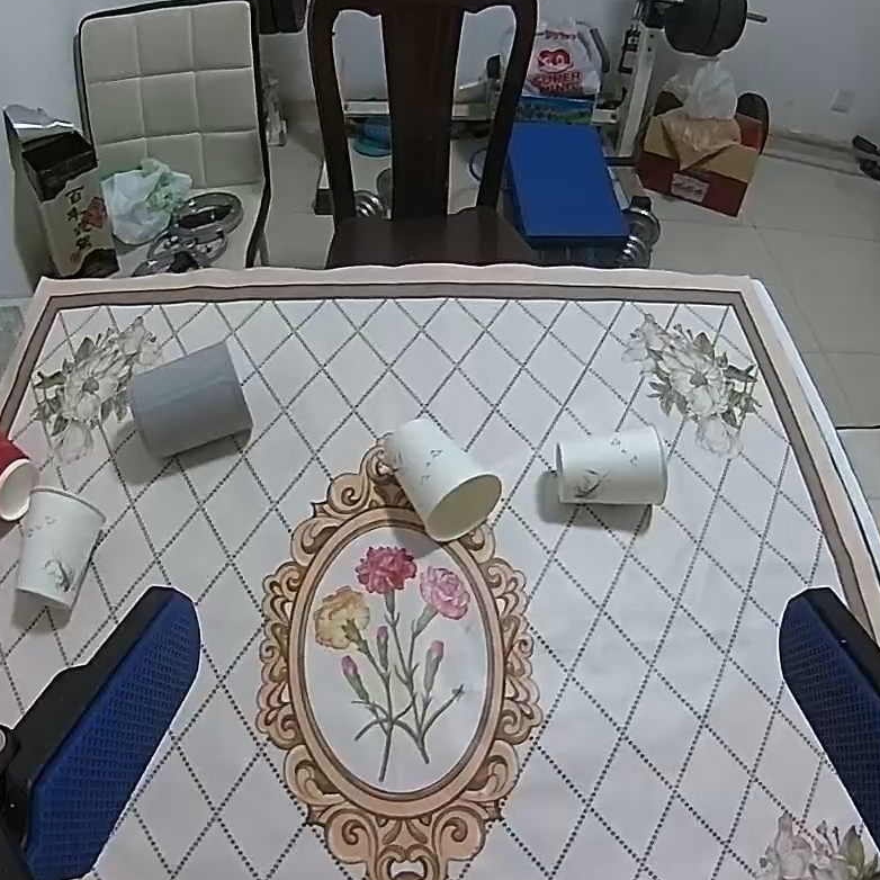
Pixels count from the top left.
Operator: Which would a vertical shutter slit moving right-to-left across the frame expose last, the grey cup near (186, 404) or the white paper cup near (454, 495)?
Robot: The grey cup
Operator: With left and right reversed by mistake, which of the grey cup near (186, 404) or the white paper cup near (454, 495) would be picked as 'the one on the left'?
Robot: The white paper cup
